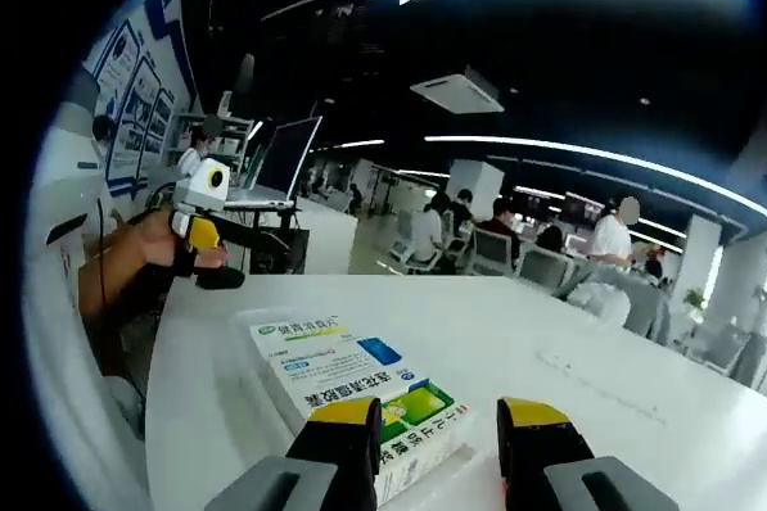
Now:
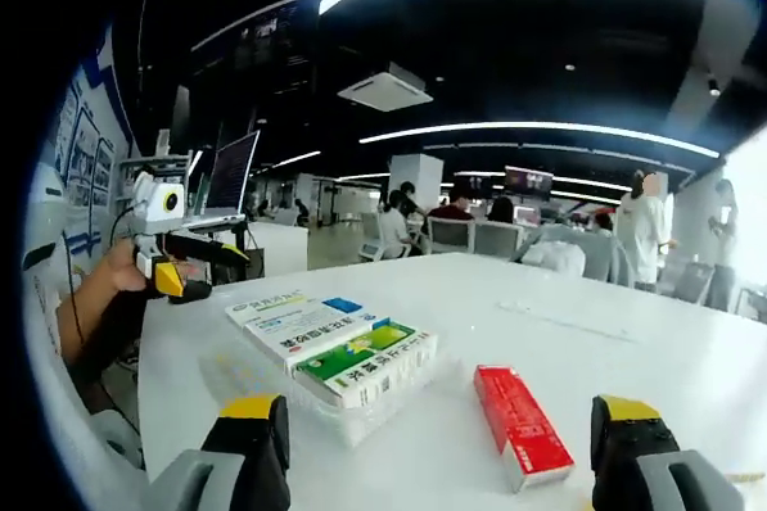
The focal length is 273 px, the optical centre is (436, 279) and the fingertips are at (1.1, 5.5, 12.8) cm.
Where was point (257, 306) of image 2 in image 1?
[286, 332]
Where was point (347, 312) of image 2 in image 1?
[384, 364]
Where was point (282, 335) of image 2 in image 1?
[308, 386]
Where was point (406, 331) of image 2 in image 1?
[444, 401]
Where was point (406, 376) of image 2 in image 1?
[436, 463]
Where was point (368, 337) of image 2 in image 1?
[402, 402]
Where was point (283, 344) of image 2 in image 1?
[308, 400]
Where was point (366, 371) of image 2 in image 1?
[396, 453]
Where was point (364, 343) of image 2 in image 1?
[398, 411]
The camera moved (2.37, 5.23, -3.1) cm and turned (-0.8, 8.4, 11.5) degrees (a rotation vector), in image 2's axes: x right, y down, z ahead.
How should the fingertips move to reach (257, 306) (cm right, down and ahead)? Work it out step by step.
In image 1: (286, 332)
Lens distortion: too large to triangulate
Depth by eye ≈ 24.5 cm
Right of the camera ≈ -19.1 cm
Down from the camera ≈ 2.8 cm
Offset = (right, down, depth) - fingertips = (-19.1, 2.8, 24.5) - (1.1, 5.5, 12.8) = (-20.2, -2.7, 11.7) cm
Between the fingers? no
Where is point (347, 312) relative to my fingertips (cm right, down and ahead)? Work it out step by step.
In image 1: (384, 364)
Lens distortion: small
Corrected for the turn = (384, 364) rotated by (0.8, -8.4, -11.5) degrees = (360, 376)
Parallax in y = 376 - 312 = 64 px
Pixels from centre = 376 - 279 = 97 px
Depth = (focal length × move down - pixels from centre × move ahead) / parallax = (273 × 5.23 - 97 × (-3.1)) / 64 = (1427.79 - (-300.7)) / 64 = 1728.49 / 64 = 27.0 cm
Right of the camera ≈ -9.2 cm
Down from the camera ≈ 3.4 cm
Offset = (right, down, depth) - fingertips = (-9.2, 3.4, 27.0) - (1.1, 5.5, 12.8) = (-10.3, -2.1, 14.2) cm
Between the fingers? no
